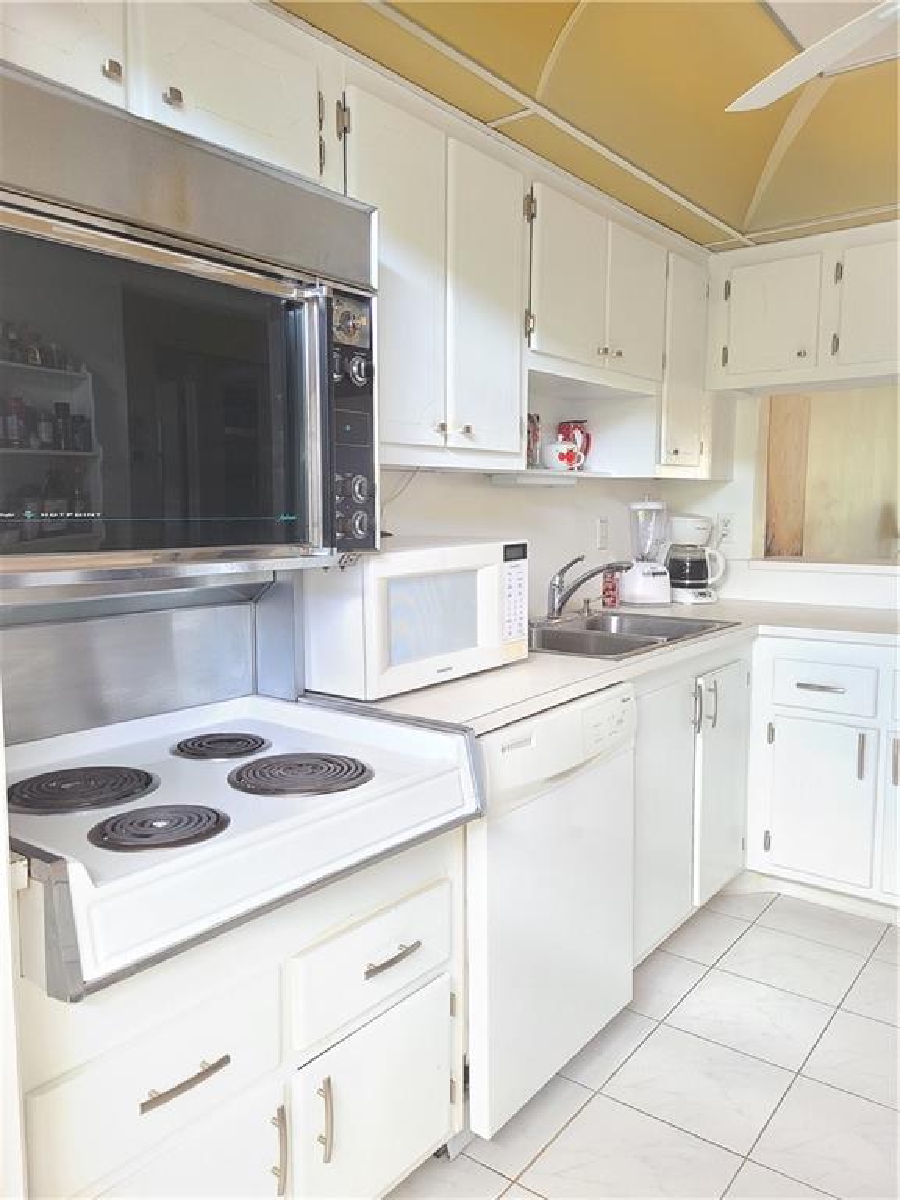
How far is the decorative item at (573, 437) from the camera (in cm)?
280.5
